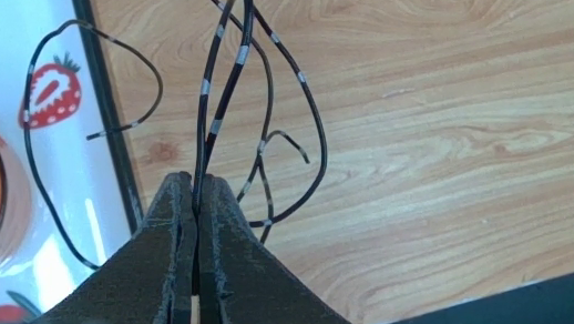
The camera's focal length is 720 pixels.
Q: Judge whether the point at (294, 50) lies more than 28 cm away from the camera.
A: Yes
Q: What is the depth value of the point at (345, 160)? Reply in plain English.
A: Somewhere near 39.8 cm.
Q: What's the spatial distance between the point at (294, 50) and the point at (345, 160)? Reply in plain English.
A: Looks like 6.6 cm.
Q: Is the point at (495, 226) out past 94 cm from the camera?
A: No
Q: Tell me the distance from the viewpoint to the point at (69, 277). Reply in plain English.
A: 36.2 cm, roughly.
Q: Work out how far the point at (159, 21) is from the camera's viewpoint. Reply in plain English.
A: Roughly 38.6 cm.
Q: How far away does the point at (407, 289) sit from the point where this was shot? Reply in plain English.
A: It's about 39.8 cm away.
